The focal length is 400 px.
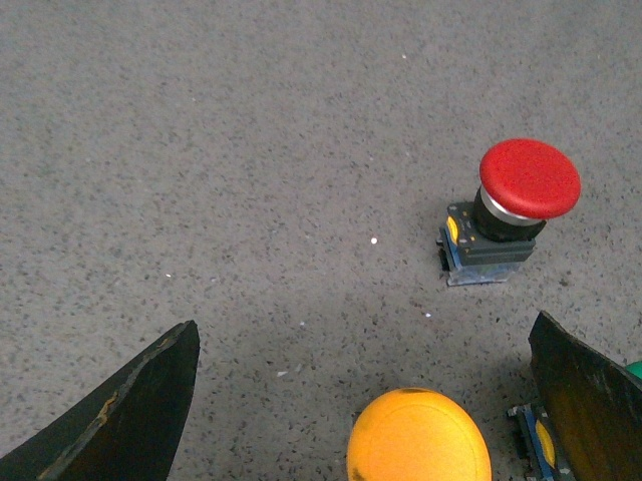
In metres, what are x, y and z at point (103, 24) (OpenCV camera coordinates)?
(-0.183, -0.187, 0.334)

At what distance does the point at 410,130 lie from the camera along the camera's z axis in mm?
269

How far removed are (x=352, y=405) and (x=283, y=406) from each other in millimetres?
31

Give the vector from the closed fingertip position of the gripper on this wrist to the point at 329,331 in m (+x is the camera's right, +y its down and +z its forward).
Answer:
(-0.005, 0.020, 0.095)

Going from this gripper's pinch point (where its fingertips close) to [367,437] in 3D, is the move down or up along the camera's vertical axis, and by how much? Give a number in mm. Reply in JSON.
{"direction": "down", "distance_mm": 27}

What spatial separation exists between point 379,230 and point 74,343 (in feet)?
0.545

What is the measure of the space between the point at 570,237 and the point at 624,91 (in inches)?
6.16

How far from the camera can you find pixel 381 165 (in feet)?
0.828

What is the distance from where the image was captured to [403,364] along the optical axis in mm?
189

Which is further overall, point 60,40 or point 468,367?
point 60,40

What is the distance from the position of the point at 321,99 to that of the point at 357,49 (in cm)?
6.8

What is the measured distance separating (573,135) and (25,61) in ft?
1.334

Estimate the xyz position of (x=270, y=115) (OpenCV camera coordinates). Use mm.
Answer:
(-35, -90, 276)

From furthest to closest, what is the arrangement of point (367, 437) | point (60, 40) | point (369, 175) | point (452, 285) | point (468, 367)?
point (60, 40), point (369, 175), point (452, 285), point (468, 367), point (367, 437)

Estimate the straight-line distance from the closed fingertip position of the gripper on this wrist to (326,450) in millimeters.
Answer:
95

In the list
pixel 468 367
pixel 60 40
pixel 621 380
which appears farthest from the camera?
pixel 60 40

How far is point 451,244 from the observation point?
0.646 feet

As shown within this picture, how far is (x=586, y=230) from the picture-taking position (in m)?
0.228

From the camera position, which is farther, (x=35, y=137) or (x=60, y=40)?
(x=60, y=40)

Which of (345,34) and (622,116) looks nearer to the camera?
(622,116)

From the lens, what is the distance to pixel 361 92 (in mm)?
290

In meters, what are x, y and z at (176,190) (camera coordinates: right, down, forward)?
(-0.087, -0.034, 0.241)

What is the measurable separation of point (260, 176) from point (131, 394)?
18.9cm

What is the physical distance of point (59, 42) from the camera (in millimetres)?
320

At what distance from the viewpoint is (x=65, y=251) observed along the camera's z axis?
21.8 cm

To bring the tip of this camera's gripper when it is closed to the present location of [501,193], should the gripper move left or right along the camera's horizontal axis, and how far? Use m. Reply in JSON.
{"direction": "right", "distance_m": 0.059}

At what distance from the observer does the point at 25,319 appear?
198 mm
